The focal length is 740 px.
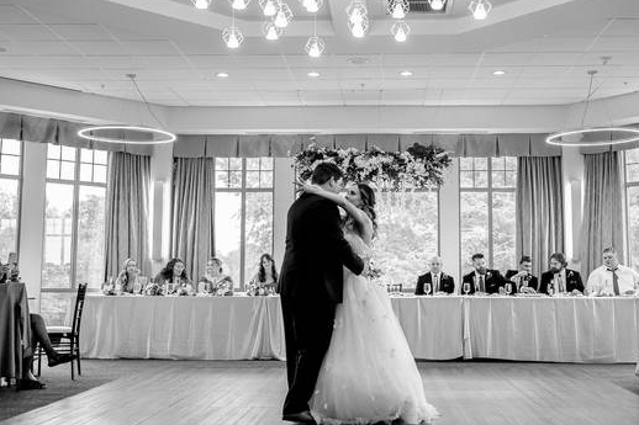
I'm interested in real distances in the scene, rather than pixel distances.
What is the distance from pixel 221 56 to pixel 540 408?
5.93 m

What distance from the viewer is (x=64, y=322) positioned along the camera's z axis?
40.9 feet

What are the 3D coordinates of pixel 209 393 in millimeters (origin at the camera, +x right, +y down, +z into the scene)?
(-947, 1567, 6568)

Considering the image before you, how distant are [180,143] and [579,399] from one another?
899 cm

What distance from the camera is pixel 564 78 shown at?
1054 cm

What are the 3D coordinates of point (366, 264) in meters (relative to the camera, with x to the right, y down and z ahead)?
(0.37, 0.39, 5.66)

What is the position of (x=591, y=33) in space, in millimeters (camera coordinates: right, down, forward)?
(3133, -2060, 8330)

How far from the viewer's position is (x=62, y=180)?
12.7m

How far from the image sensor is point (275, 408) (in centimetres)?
575

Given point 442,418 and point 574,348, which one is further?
point 574,348

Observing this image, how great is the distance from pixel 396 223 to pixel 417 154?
478 centimetres

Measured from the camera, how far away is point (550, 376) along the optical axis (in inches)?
299

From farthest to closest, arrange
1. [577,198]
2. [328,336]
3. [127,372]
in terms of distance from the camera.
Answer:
[577,198] → [127,372] → [328,336]

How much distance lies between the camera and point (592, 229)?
41.0ft

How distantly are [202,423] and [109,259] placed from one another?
316 inches

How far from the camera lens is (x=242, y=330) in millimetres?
9155

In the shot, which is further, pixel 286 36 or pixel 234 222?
pixel 234 222

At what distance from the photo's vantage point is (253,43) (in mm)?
8645

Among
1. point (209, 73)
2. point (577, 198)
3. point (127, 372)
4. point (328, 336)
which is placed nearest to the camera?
point (328, 336)

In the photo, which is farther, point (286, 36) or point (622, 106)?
point (622, 106)

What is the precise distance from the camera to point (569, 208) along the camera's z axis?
41.8 feet

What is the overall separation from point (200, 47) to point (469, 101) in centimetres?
522

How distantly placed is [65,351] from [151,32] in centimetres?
380
